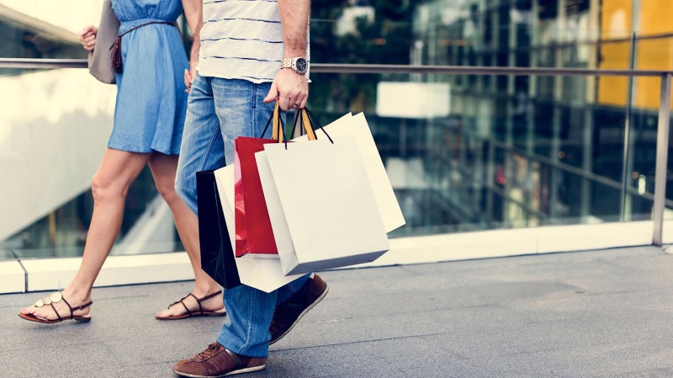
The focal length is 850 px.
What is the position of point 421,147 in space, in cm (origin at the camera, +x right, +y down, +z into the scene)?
(90, -44, 908)

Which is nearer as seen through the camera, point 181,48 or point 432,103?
point 181,48

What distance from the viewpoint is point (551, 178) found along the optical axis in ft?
64.3

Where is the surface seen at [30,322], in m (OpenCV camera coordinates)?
(-1.22, 0.54, 3.40)

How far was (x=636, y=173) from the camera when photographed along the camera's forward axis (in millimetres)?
6262

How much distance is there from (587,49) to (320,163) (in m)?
7.45

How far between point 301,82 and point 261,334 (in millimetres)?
837

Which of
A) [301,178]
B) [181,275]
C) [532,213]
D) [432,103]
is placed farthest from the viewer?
[532,213]

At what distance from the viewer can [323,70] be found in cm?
441

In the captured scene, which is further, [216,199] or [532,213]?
[532,213]

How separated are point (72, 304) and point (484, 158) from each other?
56.7 ft

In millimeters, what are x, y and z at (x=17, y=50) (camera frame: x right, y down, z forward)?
(-1564, -680, 4160)

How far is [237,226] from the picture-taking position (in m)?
2.39

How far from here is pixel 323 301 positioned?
3.86 m

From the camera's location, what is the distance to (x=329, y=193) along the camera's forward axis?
2389mm

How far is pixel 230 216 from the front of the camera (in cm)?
250

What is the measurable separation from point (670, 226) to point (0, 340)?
4.02 meters

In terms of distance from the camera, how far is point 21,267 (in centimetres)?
407

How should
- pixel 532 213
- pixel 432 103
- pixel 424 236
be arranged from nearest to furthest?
1. pixel 424 236
2. pixel 432 103
3. pixel 532 213

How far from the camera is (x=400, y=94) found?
293 inches

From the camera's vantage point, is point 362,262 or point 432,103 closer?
point 362,262

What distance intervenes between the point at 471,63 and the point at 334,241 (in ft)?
24.4

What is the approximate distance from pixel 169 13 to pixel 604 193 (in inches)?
261
